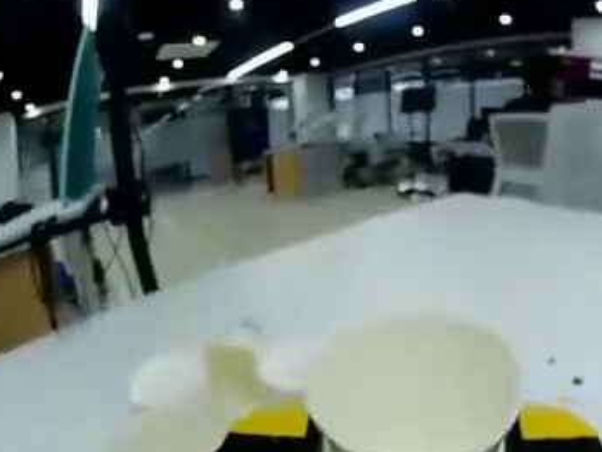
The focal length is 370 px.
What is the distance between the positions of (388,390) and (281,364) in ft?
0.33

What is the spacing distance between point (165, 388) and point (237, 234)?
3.73 metres

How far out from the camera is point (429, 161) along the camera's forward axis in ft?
16.25

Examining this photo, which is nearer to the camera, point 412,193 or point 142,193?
point 142,193

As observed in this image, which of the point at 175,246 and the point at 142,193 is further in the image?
the point at 175,246

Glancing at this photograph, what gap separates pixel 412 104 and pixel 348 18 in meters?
1.52

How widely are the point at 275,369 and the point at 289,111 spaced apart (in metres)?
5.74

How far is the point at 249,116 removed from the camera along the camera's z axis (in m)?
5.67

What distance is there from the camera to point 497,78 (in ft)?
14.22

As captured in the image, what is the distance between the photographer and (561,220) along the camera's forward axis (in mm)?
610

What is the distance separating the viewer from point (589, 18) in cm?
305.6

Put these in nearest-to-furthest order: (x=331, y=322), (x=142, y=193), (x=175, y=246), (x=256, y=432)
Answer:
1. (x=256, y=432)
2. (x=331, y=322)
3. (x=142, y=193)
4. (x=175, y=246)

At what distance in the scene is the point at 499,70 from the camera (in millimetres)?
4295

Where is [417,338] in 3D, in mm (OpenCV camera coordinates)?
(35, 35, 105)

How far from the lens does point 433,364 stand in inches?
3.78

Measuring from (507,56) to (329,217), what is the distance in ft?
11.13

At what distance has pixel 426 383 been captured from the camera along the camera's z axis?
9.1 centimetres

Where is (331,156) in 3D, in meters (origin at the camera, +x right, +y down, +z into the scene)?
(0.418, -1.002, 5.273)

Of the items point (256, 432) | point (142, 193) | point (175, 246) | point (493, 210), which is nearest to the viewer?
point (256, 432)

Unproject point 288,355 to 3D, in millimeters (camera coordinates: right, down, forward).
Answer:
(-10, 70, 192)

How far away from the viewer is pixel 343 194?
5203mm

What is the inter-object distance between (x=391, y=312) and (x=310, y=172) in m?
4.91
